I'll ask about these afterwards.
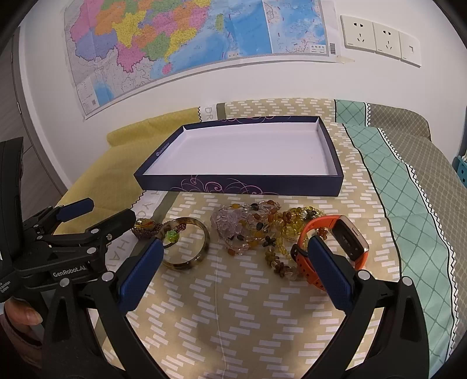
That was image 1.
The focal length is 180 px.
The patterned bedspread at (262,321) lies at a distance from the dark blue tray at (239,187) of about 6.0 inches.
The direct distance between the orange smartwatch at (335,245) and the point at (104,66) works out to 29.8 inches.
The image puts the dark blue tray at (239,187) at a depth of 8.6 inches.
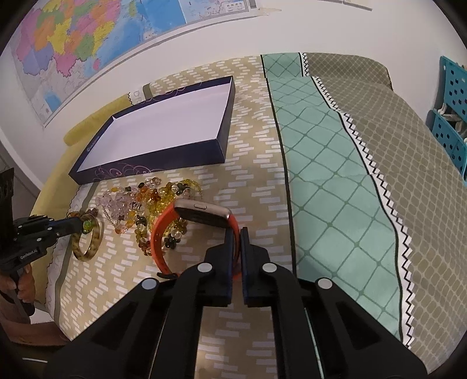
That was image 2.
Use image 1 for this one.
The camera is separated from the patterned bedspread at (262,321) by 4.4 inches.
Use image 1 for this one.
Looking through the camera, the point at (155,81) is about 16.3 inches away.
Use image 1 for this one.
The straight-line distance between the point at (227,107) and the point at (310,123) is 8.3 inches.
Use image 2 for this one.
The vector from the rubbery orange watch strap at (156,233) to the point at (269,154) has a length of 5.1 inches.
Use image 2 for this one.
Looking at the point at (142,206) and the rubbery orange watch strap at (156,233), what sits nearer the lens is the rubbery orange watch strap at (156,233).
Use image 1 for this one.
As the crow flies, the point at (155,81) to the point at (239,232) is 19.3 inches.
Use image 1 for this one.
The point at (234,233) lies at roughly 6.8 inches from the camera.
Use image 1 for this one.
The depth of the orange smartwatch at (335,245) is 5.7 inches.
